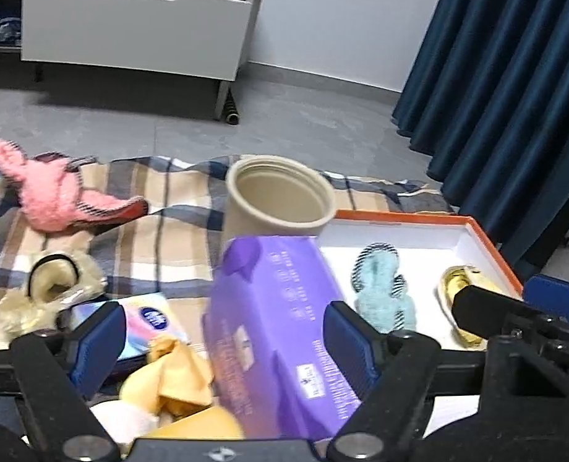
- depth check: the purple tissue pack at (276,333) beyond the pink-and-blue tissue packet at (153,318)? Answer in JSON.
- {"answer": false}
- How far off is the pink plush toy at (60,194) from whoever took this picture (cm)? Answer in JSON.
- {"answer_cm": 37.2}
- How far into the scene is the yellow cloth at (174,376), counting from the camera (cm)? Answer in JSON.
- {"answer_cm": 27.8}
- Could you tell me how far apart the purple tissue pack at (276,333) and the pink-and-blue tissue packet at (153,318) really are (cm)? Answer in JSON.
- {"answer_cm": 11.3}
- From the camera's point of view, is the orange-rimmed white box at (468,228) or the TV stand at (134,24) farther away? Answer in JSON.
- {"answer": "TV stand"}
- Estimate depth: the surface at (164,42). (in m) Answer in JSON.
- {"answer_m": 1.119}
